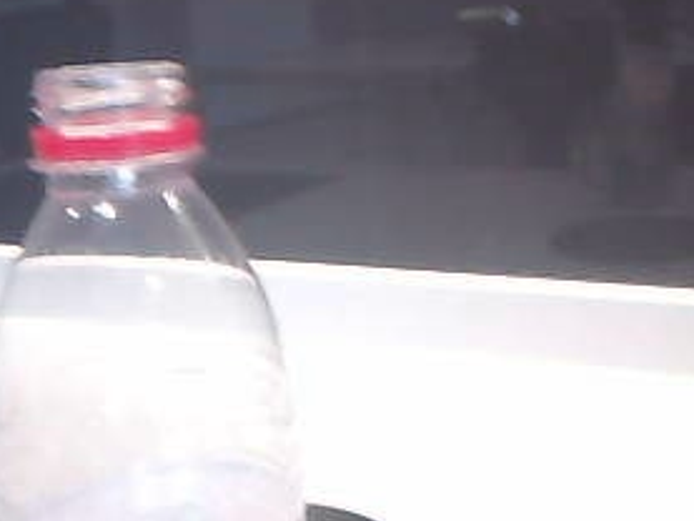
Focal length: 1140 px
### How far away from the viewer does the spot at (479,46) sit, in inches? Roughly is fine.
29 inches

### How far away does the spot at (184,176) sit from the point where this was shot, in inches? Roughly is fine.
9 inches

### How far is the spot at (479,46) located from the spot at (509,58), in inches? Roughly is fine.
1 inch

